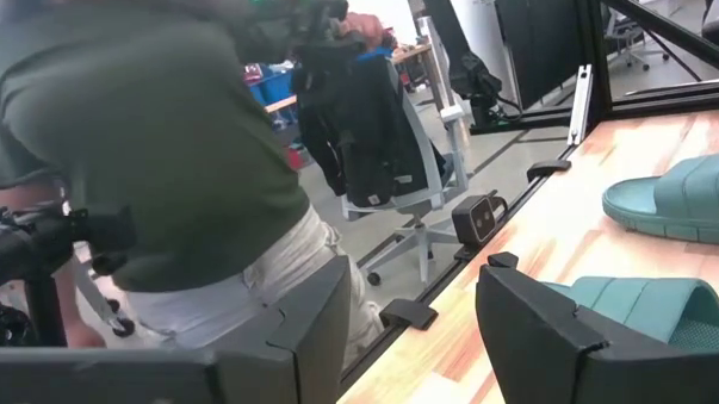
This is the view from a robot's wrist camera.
Q: Please report the distance between the lens and the carried teal slide at 690,205. Tell me briefly.
A: Somewhere near 34.1 cm.
Q: In order to align with the carried teal slide at 690,205, should the arm translate left or right? Tell me briefly.
A: For the carried teal slide at 690,205, it's right.
